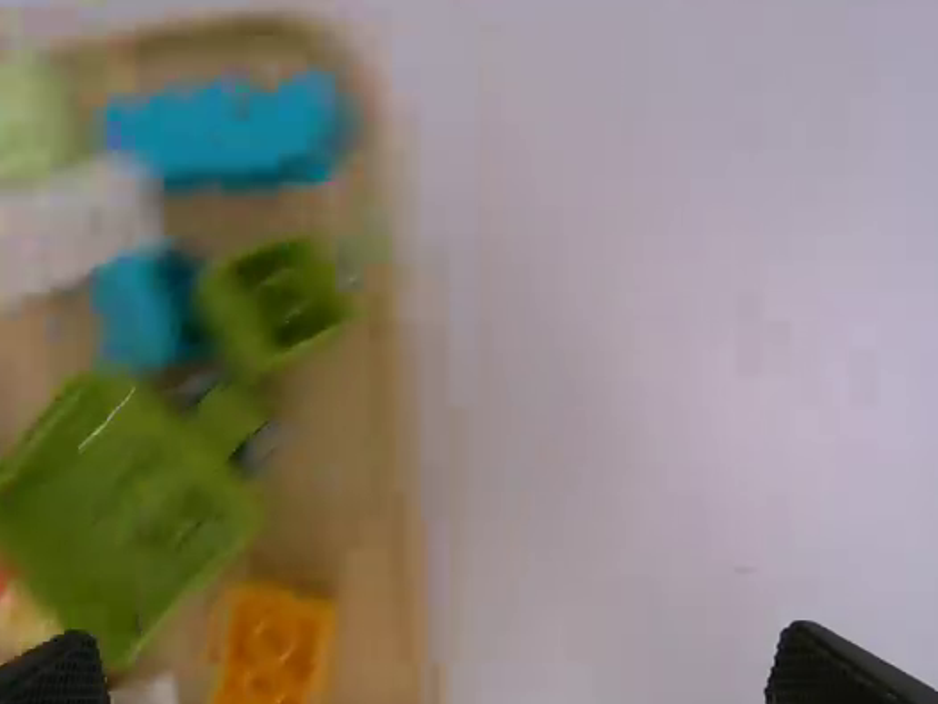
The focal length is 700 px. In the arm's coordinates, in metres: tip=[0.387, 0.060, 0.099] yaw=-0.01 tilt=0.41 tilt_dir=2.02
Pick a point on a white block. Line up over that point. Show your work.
White block: at (41, 236)
Spot straight below the gripper: (514, 487)
Gap right in the image ≈ -0.146 m
Gap up in the image ≈ 0.079 m
Image right, in the arm's axes = (cos(yaw), sin(yaw)) = (cos(-0.01), sin(-0.01)) = (1.000, -0.010)
Image up, in the arm's axes = (-sin(yaw), cos(yaw)) = (0.010, 1.000)
Move = gap right × image right + gap up × image up = -0.146 × (1.000, -0.010) + 0.079 × (0.010, 1.000) = (-0.145, 0.080) m
Goal = tip + move = (0.387, 0.060) + (-0.145, 0.080) = (0.242, 0.140) m
Length of the move = √((-0.145)² + 0.080²) = 0.166 m
Already lined up (within 0.02 m)? 0.166 ≥ 0.02, so no
